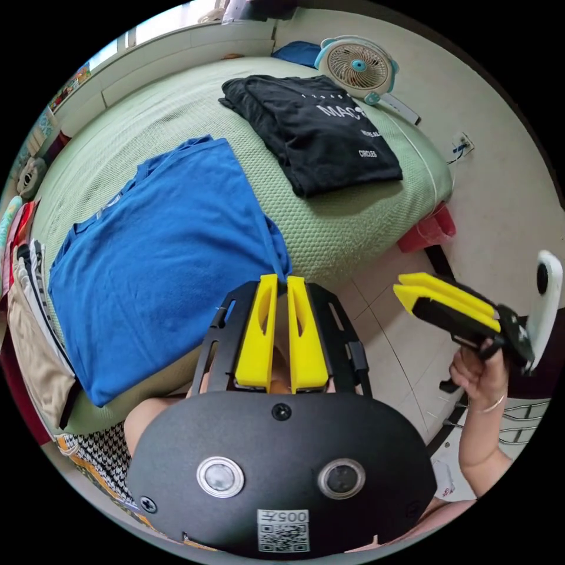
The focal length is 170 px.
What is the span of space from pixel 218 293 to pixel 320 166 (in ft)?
0.752

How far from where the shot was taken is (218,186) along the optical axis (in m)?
0.209

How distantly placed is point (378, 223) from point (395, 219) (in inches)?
2.69

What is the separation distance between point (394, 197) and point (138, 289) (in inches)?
19.51

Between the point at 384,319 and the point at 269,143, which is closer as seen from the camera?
the point at 269,143

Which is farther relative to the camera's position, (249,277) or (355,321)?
(355,321)

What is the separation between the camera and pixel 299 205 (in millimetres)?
230

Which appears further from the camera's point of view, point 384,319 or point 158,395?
point 384,319

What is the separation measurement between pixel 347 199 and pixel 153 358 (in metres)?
0.391

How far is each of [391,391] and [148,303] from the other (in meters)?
1.201

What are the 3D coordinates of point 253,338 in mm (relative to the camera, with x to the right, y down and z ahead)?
(-15, 25, 78)

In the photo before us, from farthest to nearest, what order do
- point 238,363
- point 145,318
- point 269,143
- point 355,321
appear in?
point 355,321 > point 269,143 > point 145,318 > point 238,363

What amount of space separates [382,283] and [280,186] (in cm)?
83.0

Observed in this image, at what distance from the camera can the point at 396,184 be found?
274 millimetres

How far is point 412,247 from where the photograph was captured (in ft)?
2.563

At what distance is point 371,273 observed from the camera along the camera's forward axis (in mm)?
822

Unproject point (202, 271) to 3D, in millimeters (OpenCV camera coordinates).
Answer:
(-104, -21, 196)

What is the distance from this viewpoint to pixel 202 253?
0.198 m

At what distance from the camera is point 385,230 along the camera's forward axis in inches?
11.06

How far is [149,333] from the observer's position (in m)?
0.179

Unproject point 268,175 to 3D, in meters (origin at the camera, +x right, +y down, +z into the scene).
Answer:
(-0.024, -0.182, 0.231)

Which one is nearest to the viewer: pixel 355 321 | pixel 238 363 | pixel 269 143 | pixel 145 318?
pixel 238 363

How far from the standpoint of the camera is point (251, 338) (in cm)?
7.8
